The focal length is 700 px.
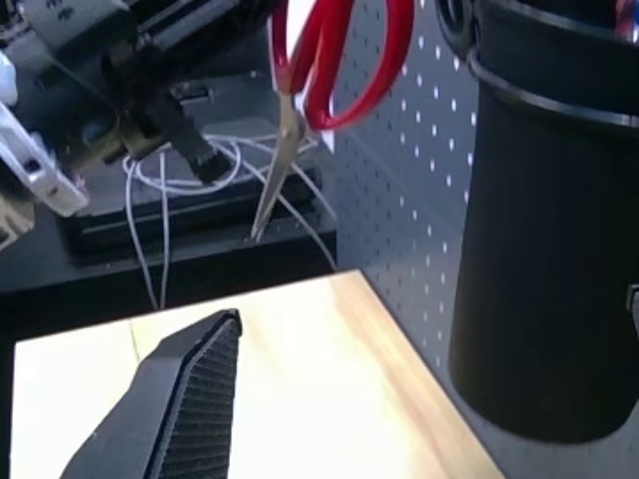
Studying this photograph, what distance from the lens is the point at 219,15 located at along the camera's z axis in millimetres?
279

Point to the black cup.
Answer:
[586, 264]

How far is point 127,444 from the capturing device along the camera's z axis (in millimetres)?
90

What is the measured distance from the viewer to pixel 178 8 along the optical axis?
0.277m

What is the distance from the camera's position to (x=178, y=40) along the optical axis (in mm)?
275

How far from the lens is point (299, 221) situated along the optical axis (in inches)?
32.96
